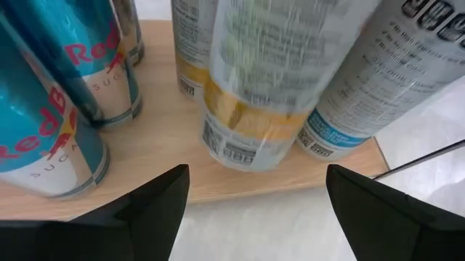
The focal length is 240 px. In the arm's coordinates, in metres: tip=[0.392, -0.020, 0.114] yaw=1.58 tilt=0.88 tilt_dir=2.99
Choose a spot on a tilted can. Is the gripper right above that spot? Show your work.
Tilted can: pixel (250, 101)
Going straight down, the gripper lands at: (221, 219)
Offset right in the image ≈ -0.008 m, after correcting for the viewing angle (in raw pixels, the point is right of the landing spot)
Offset up in the image ≈ 0.024 m
Image right, in the arm's axes = (cos(yaw), sin(yaw)) = (cos(1.58), sin(1.58)) = (-0.009, 1.000)
Image up, in the arm's axes = (-sin(yaw), cos(yaw)) = (-1.000, -0.009)
Move = offset right × image right + offset up × image up = -0.008 × (-0.009, 1.000) + 0.024 × (-1.000, -0.009) = (-0.024, -0.008) m
Goal = tip + move = (0.392, -0.020) + (-0.024, -0.008) = (0.368, -0.028) m
Distance to move = √((-0.024)² + (-0.008)²) = 0.025 m
Lined up (within 0.02 m)? 0.025 ≥ 0.02, so no
